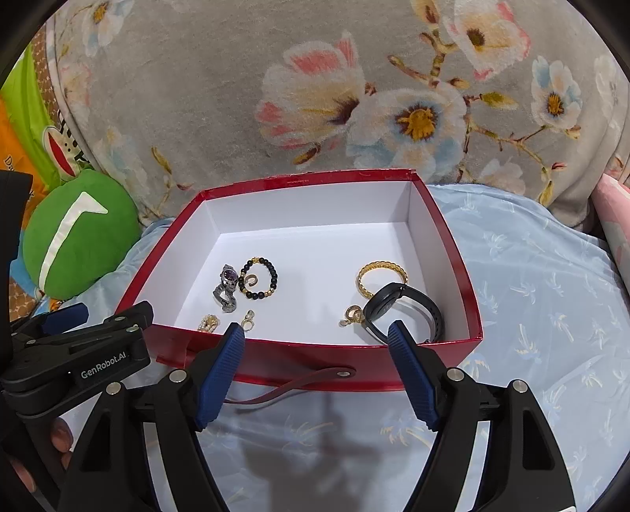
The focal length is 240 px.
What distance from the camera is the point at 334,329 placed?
250mm

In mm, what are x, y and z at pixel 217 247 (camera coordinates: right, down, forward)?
(-163, -29, 380)

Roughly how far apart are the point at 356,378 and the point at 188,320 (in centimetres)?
22.1

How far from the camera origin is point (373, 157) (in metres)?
0.39

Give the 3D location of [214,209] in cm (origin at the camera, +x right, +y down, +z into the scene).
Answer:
(-16.6, -9.1, 36.7)

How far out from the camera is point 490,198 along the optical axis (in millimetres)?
351

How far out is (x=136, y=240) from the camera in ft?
1.58

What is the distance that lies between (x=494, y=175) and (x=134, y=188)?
78.2cm

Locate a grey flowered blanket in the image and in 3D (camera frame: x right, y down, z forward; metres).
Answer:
(315, 98), at (-0.001, -0.249, 0.304)

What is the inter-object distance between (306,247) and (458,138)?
32.6 cm

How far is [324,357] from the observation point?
0.15 m

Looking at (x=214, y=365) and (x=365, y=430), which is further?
(x=365, y=430)

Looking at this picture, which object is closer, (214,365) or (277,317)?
(214,365)

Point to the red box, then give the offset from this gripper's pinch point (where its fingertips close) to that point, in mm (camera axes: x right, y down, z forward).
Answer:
(315, 358), offset (-1, 28, 30)

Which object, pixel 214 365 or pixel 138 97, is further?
pixel 138 97

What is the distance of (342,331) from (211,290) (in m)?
0.19

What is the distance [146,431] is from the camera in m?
0.17

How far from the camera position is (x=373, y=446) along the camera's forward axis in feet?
0.52

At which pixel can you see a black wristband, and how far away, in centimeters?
(405, 312), 24.9 centimeters

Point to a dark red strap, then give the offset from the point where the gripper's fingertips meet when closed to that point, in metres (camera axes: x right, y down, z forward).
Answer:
[291, 387], offset (-0.020, 0.056, 0.040)

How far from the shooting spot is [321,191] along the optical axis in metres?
0.33

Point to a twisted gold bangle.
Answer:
(381, 276)

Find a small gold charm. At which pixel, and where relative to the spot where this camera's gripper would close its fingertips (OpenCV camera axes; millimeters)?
(353, 316), offset (38, 18, 128)
